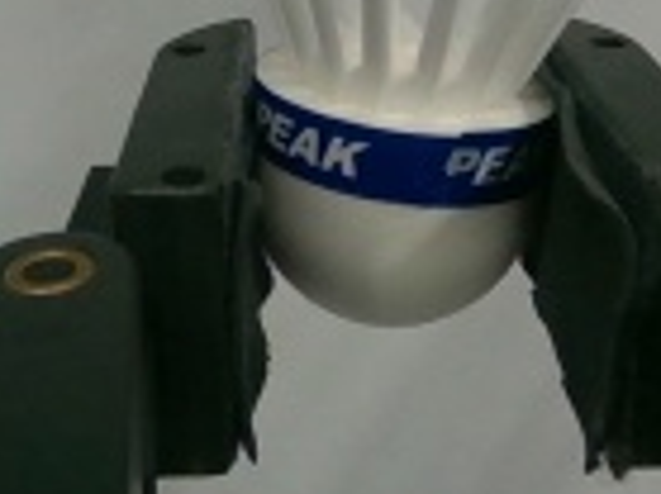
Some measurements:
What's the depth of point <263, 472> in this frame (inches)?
Around 6.3 inches

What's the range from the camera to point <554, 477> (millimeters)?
Around 167 millimeters

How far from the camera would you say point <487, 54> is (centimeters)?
Around 8.8 centimeters

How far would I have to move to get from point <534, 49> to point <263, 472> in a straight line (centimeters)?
Around 9.1 centimeters

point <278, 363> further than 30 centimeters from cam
Nope

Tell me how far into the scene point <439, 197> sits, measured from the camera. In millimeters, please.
Around 93 millimeters

